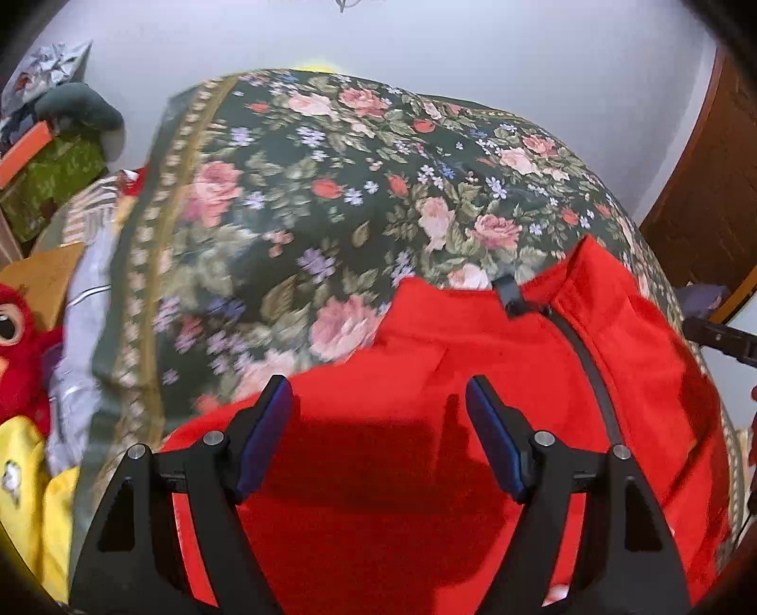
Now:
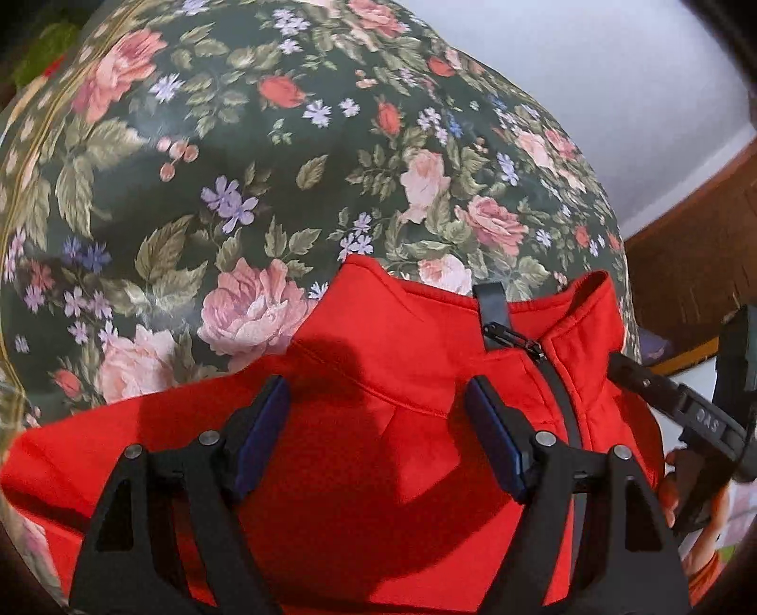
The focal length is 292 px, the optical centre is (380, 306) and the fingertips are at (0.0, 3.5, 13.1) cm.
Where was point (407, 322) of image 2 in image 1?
[448, 315]
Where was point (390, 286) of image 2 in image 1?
[431, 294]
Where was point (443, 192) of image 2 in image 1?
[452, 222]
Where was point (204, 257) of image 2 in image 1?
[308, 300]
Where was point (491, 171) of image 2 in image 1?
[484, 194]
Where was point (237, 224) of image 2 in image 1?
[324, 275]
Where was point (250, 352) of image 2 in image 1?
[347, 355]
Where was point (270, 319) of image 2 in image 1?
[358, 332]
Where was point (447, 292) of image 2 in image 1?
[472, 289]
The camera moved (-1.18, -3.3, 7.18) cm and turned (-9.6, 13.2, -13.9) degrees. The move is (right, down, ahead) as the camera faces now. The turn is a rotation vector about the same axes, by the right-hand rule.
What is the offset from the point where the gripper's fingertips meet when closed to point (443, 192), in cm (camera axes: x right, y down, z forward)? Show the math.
Match in image 1: (452, 222)
Lens distortion: small
Corrected for the turn = (452, 222) rotated by (9.6, -13.2, 13.9) degrees = (410, 183)
Disparity in x = 410 − 443 = -33 px
Pixels from centre = 410 − 380 = 30 px
Depth = (focal length × move right − pixels from centre × move ahead) ÷ disparity = (292 × (-1.18) − 30 × 7.18) ÷ (-33) = (-344.56 − 215.4) ÷ (-33) = -559.96 ÷ (-33) = 17.0 cm
Right of the camera ≈ 3.9 cm
Down from the camera ≈ -7.1 cm
From the fingertips = (right, down, depth) − fingertips = (3.9, -7.1, 17.0) − (0.0, 3.5, 13.1) = (3.9, -10.6, 3.9) cm
Would the fingertips close on that exact spot? no
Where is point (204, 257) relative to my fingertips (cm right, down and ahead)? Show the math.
Match in image 1: (308, 300)
Lens distortion: too large to triangulate
Depth ≈ 11.3 cm
Right of the camera ≈ -7.9 cm
Down from the camera ≈ -2.2 cm
From the fingertips = (right, down, depth) − fingertips = (-7.9, -2.2, 11.3) − (0.0, 3.5, 13.1) = (-7.9, -5.7, -1.8) cm
Would the fingertips close on that exact spot? no
